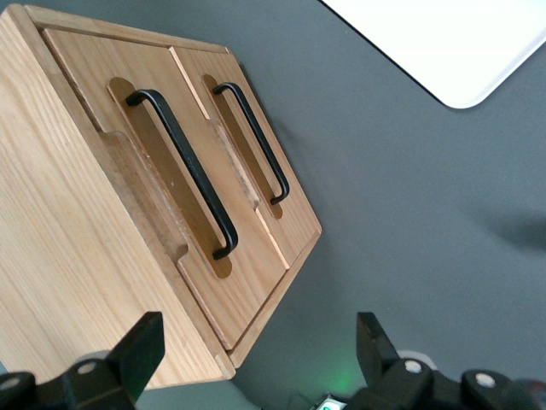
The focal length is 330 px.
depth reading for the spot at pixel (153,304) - 28.3 cm
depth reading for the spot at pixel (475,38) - 40.5 cm
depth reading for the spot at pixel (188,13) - 53.2 cm
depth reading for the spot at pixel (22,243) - 32.8 cm
